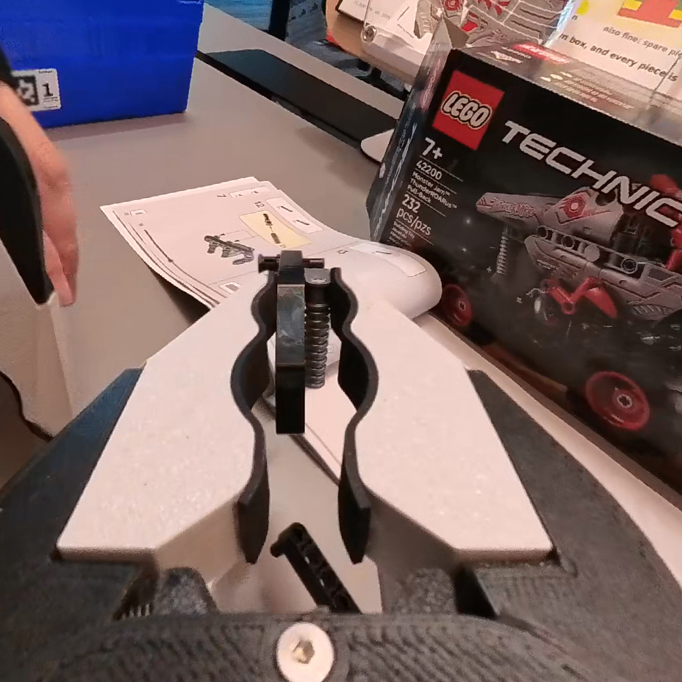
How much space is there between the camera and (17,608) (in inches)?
2.19

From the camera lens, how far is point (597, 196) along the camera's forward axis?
0.227 metres

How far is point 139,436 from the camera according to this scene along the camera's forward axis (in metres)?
0.078

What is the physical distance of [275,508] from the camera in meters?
0.201

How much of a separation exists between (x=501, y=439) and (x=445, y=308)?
0.233 metres

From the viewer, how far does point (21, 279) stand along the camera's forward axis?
142 mm

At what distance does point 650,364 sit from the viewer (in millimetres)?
244

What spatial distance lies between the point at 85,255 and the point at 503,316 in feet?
0.812

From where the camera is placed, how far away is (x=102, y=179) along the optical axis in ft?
1.080

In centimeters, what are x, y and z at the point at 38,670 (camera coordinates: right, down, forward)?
(-3.0, 3.3, 4.8)

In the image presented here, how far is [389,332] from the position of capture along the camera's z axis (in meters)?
0.106

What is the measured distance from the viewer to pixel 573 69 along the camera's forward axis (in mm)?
263

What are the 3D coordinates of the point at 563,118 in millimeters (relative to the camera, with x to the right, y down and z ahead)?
(99, -101, 222)

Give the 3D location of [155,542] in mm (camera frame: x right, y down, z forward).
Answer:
(-25, 26, 63)
